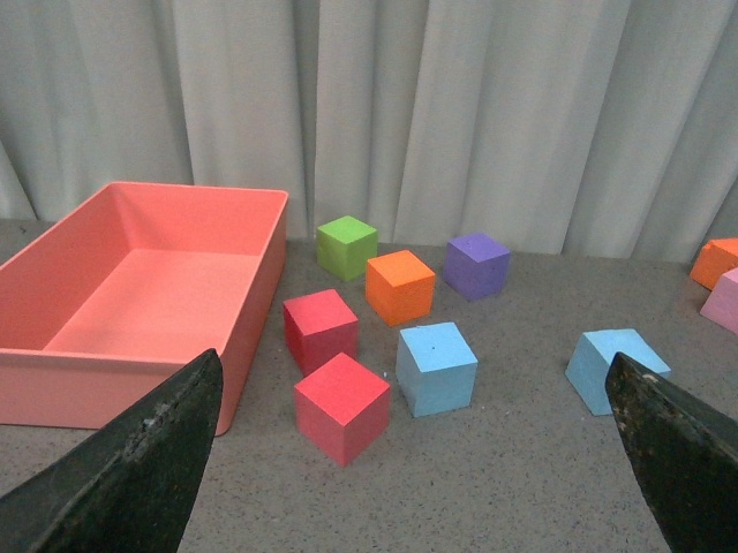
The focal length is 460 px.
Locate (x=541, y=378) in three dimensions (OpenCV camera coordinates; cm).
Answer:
(18.7, 10.3, 49.6)

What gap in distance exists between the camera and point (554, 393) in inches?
18.78

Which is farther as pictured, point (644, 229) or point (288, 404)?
point (644, 229)

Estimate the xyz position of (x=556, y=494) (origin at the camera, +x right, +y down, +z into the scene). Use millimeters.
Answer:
(157, 176, 381)

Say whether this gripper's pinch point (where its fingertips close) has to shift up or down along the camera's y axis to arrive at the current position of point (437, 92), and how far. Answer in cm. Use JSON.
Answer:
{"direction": "up", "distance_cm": 26.3}

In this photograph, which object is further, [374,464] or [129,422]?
[374,464]

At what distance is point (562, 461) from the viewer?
1.341 feet

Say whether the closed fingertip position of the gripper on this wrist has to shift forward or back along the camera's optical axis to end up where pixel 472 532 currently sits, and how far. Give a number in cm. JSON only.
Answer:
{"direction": "forward", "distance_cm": 24.9}

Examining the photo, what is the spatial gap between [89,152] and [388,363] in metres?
0.555

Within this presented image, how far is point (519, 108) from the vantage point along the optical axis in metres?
0.612

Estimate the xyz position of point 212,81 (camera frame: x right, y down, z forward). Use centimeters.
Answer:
(-20.6, -26.8, 60.5)

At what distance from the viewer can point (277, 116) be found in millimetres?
624

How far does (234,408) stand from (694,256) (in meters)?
0.727

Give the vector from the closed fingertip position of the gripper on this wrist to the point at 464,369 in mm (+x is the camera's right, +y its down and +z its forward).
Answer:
(77, 60, 317)

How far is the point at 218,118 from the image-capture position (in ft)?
2.071

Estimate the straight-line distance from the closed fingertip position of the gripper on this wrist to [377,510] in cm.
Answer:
30.5

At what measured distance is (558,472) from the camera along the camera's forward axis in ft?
1.308

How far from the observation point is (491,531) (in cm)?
35.2

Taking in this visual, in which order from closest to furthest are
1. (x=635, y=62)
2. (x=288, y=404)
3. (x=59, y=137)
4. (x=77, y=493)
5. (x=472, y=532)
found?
(x=77, y=493) → (x=472, y=532) → (x=288, y=404) → (x=635, y=62) → (x=59, y=137)

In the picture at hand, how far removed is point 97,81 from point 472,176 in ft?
1.721

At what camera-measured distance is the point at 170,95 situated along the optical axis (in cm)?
63.7

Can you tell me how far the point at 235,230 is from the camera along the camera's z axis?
0.648m

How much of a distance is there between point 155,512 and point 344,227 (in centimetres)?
56.8

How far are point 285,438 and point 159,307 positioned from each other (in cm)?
25.7

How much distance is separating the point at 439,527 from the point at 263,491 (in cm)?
14.2

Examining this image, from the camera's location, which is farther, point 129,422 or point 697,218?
point 697,218

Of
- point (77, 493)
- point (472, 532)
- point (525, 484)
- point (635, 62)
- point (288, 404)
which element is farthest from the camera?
point (635, 62)
